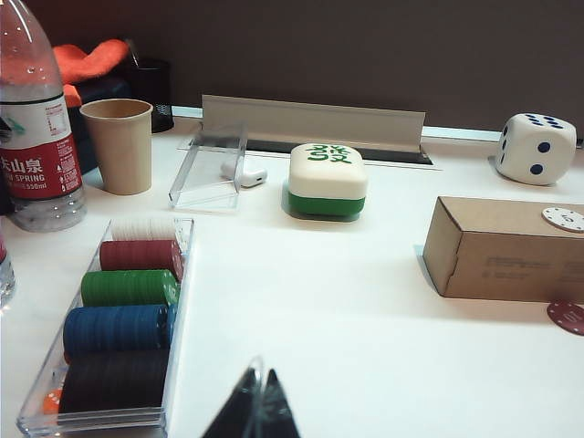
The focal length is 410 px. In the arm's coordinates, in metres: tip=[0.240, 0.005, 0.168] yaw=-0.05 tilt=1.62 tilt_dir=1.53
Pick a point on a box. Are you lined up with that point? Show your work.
Box: at (511, 252)
Going straight down, the gripper lands: below the picture
Gap right in the picture: about 0.183 m
Gap up in the picture: about 0.227 m
Picture right, in the arm's axes = (cos(yaw), sin(yaw)) = (cos(-0.05), sin(-0.05)) = (0.999, -0.050)
Picture up, in the arm's axes = (-sin(yaw), cos(yaw)) = (0.050, 0.999)
Move = gap right * picture right + gap up * picture up = 0.183 * (0.999, -0.050) + 0.227 * (0.050, 0.999) = (0.194, 0.218) m
Target = tip + move = (0.240, 0.005) + (0.194, 0.218) = (0.434, 0.223) m
Distance to move = sqrt(0.194^2 + 0.218^2) = 0.292 m
Lined up (within 0.02 m)? 0.292 >= 0.02, so no
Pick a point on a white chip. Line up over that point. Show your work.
White chip: at (562, 219)
Going straight down, the gripper lands: below the picture
Gap right in the picture: about 0.233 m
Gap up in the picture: about 0.252 m
Picture right, in the arm's axes = (cos(yaw), sin(yaw)) = (cos(-0.05), sin(-0.05)) = (0.999, -0.050)
Picture up, in the arm's axes = (-sin(yaw), cos(yaw)) = (0.050, 0.999)
Move = gap right * picture right + gap up * picture up = 0.233 * (0.999, -0.050) + 0.252 * (0.050, 0.999) = (0.245, 0.240) m
Target = tip + move = (0.240, 0.005) + (0.245, 0.240) = (0.485, 0.245) m
Distance to move = sqrt(0.245^2 + 0.240^2) = 0.343 m
Lined up before the move (within 0.02 m)? 0.343 >= 0.02, so no
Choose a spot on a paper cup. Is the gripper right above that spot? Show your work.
Paper cup: at (119, 143)
Going straight down, the gripper lands: below the picture
Gap right in the picture: about -0.185 m
Gap up in the picture: about 0.364 m
Picture right, in the arm's axes = (cos(yaw), sin(yaw)) = (cos(-0.05), sin(-0.05)) = (0.999, -0.050)
Picture up, in the arm's axes = (-sin(yaw), cos(yaw)) = (0.050, 0.999)
Move = gap right * picture right + gap up * picture up = -0.185 * (0.999, -0.050) + 0.364 * (0.050, 0.999) = (-0.167, 0.373) m
Target = tip + move = (0.240, 0.005) + (-0.167, 0.373) = (0.073, 0.378) m
Distance to move = sqrt((-0.167)^2 + 0.373^2) = 0.409 m
Lined up (within 0.02 m)? 0.409 >= 0.02, so no
